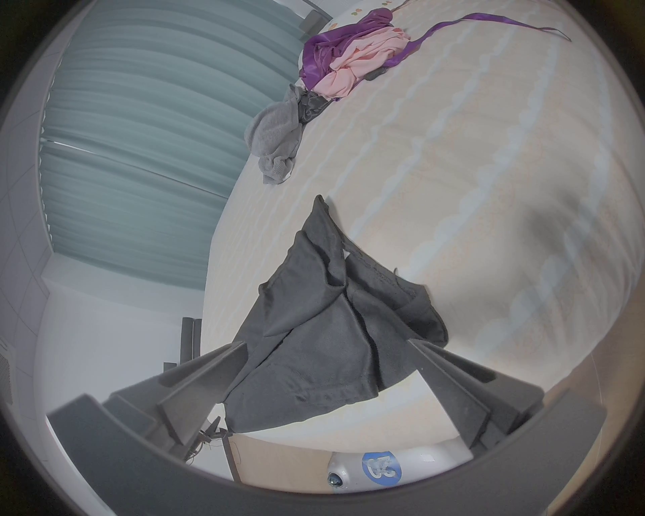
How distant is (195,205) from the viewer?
4.759 feet

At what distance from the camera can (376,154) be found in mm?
187

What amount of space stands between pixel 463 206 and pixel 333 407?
21.6 cm

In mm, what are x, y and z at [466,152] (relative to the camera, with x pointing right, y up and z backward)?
(123, 90, -108)

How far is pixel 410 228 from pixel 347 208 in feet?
0.29

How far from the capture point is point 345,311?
6.18 inches

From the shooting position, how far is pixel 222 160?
127.2 centimetres

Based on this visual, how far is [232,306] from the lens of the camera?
1.511 feet

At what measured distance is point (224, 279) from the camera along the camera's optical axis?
617mm

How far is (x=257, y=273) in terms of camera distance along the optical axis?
369mm

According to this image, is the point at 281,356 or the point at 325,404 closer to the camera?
the point at 325,404

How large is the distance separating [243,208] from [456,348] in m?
0.76

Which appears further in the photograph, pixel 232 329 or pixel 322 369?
pixel 232 329

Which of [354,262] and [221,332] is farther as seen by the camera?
[221,332]

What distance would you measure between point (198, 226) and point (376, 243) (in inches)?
80.32

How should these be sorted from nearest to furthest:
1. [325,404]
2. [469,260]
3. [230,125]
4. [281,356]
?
1. [469,260]
2. [325,404]
3. [281,356]
4. [230,125]

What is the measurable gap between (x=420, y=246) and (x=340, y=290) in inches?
3.19

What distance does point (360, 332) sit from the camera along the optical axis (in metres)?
0.14

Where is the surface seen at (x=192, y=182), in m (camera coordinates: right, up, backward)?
(-1.199, 0.693, -1.296)

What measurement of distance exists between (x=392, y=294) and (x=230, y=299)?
511 mm

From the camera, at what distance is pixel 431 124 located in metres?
0.14

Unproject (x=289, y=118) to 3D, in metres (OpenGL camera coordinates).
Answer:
(-0.084, 0.354, -0.366)

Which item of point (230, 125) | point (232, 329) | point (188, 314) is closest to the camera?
point (232, 329)
